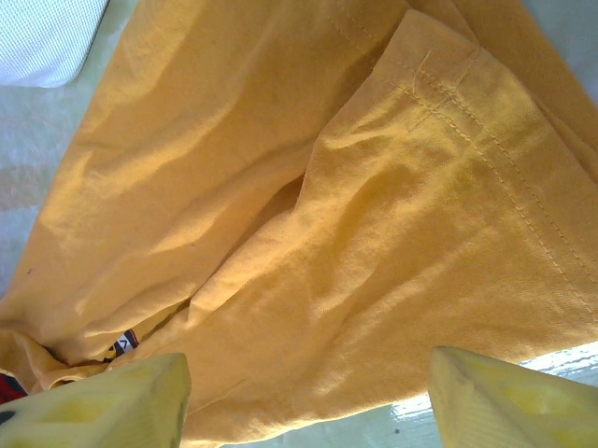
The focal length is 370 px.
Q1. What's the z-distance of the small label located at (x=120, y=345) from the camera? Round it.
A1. ~32 cm

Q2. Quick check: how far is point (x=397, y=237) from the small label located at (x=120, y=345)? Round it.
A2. ~28 cm

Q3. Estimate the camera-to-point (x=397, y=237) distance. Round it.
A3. ~16 cm

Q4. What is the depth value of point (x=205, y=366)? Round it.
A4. ~26 cm

